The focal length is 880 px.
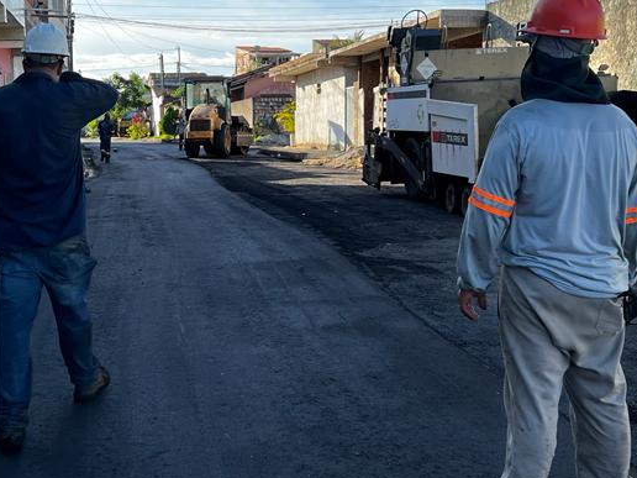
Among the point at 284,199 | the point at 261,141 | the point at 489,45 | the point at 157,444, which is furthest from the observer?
the point at 261,141

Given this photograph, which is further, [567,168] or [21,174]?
[21,174]

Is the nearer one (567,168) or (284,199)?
(567,168)

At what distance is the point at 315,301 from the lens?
6.97 meters

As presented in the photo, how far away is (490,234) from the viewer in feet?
9.79

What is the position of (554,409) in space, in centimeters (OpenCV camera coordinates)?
(79, 57, 303)

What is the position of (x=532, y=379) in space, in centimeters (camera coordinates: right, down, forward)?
(71, 47, 299)

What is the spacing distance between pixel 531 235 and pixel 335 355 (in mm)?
2638

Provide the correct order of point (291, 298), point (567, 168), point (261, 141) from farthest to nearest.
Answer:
point (261, 141), point (291, 298), point (567, 168)

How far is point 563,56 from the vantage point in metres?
3.01

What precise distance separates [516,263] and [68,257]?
2.22 metres

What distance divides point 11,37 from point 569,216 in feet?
47.6

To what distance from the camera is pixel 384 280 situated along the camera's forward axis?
786 cm

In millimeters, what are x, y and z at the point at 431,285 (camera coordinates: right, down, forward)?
(966, 401, 7659)

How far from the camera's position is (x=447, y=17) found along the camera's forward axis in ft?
77.6

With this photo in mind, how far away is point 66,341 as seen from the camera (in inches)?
173

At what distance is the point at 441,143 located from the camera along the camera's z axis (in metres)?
13.3

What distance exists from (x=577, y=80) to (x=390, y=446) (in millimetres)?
1843

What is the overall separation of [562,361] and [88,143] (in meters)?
46.1

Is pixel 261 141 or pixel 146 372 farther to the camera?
pixel 261 141

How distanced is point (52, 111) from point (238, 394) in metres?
1.77

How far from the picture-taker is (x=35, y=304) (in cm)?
413

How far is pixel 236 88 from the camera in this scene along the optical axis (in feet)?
178
